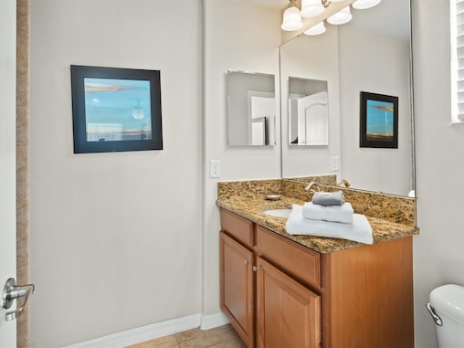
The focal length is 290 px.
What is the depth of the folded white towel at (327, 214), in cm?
123.9
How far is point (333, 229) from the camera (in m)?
1.204
